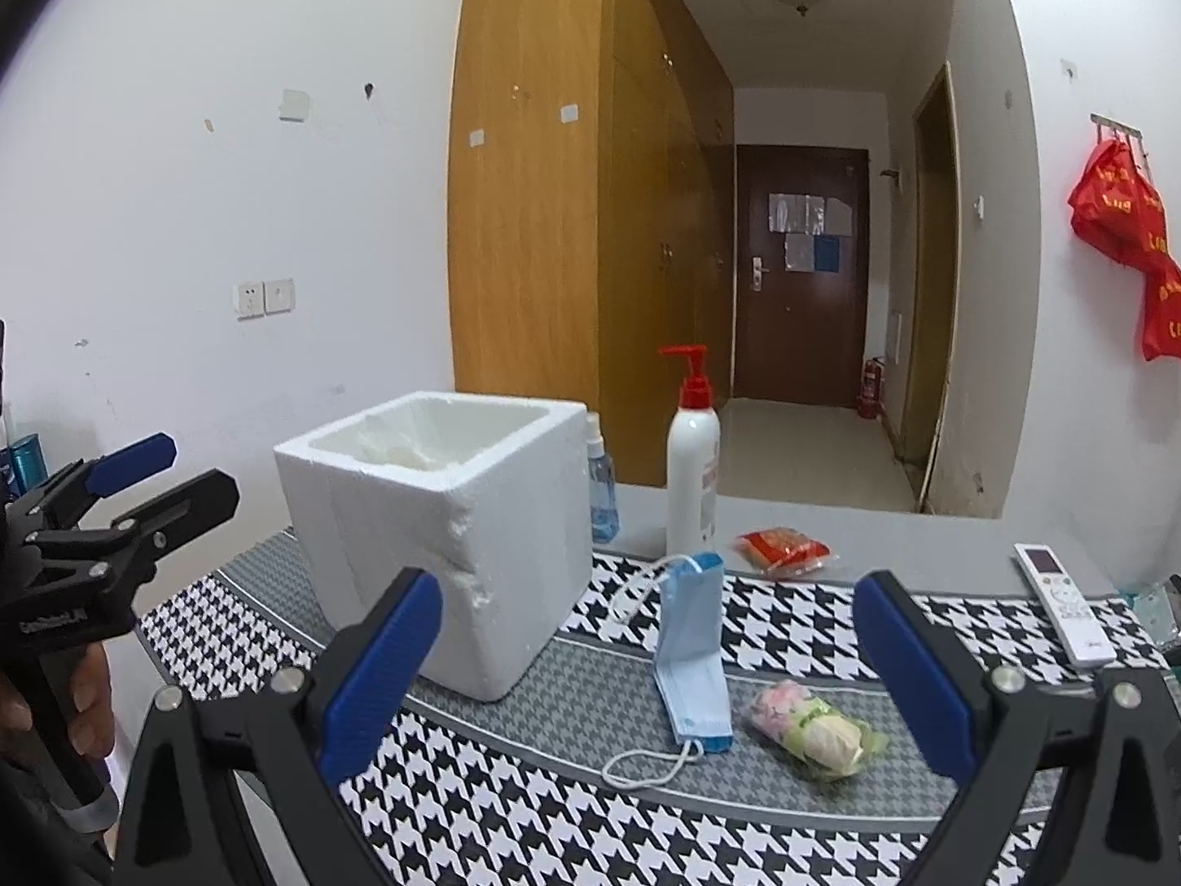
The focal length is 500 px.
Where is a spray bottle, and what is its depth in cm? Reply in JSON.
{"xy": [696, 431], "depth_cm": 41.0}
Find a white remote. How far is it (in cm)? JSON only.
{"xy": [1059, 605], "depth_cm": 30.3}
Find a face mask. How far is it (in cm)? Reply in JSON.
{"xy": [687, 674], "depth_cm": 30.5}
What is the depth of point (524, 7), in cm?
122.6
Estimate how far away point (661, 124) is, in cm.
182.3
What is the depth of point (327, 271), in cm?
112.6
